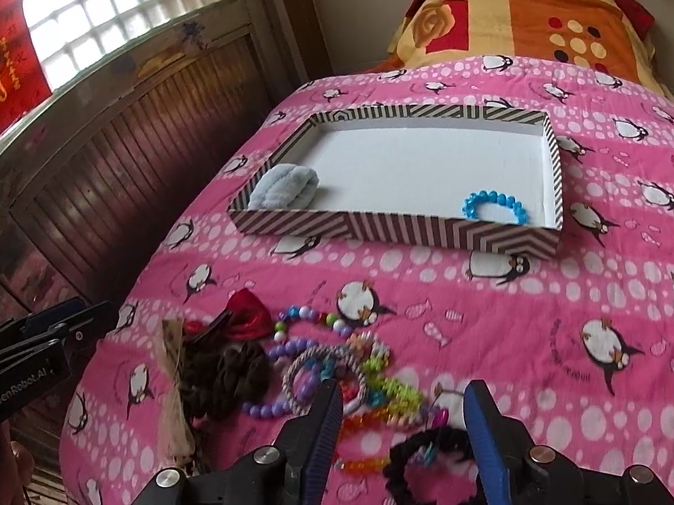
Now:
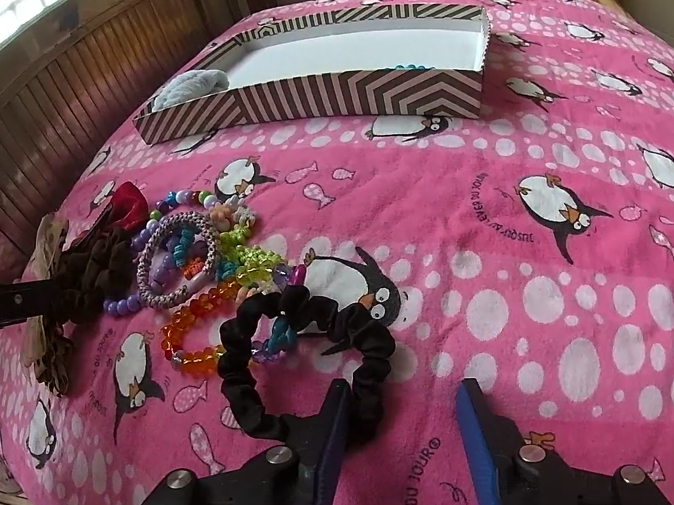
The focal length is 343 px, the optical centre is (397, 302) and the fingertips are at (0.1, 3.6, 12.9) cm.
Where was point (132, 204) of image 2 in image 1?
[255, 315]
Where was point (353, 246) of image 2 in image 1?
[470, 383]
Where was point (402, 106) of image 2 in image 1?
[494, 247]
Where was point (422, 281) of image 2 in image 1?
[519, 411]
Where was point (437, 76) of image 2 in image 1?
[526, 230]
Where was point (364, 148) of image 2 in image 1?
[466, 290]
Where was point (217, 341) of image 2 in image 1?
[374, 453]
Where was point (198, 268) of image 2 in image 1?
[349, 393]
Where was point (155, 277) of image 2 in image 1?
[301, 394]
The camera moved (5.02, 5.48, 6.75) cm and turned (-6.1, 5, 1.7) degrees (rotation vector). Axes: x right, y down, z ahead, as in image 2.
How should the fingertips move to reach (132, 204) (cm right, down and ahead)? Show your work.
In image 1: (255, 315)
Lens distortion: too large to triangulate
Depth ≈ 18.1 cm
Right of the camera ≈ -18.6 cm
Down from the camera ≈ -6.9 cm
From the fingertips = (right, down, depth) − fingertips = (-18.6, -6.9, 18.1) − (0.1, 3.6, 12.9) = (-18.7, -10.5, 5.2) cm
Between the fingers? no
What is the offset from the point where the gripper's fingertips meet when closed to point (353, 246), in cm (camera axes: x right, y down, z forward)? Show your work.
In image 1: (470, 383)
Lens distortion: small
Without the rotation = (470, 383) rotated by (6.1, -5, -1.7) degrees = (440, 343)
Shift in y = 343 − 246 = 97 px
Pixels from centre = 343 − 302 = 41 px
Depth = (focal length × move down − pixels from centre × move ahead) ÷ shift = (343 × 5.48 − 41 × 6.75) ÷ 97 = (1879.64 − 276.75) ÷ 97 = 1602.89 ÷ 97 = 16.5 cm
Right of the camera = (x − centre x) × depth ÷ focal length = (353 − 397) × 16.5 ÷ 343 = -2.1 cm
Down from the camera = (y − centre y) × depth ÷ focal length = (246 − 302) × 16.5 ÷ 343 = -2.7 cm
From the fingertips = (right, down, depth) − fingertips = (-2.1, -2.7, 16.5) − (0.1, 3.6, 12.9) = (-2.2, -6.3, 3.6) cm
Between the fingers? no
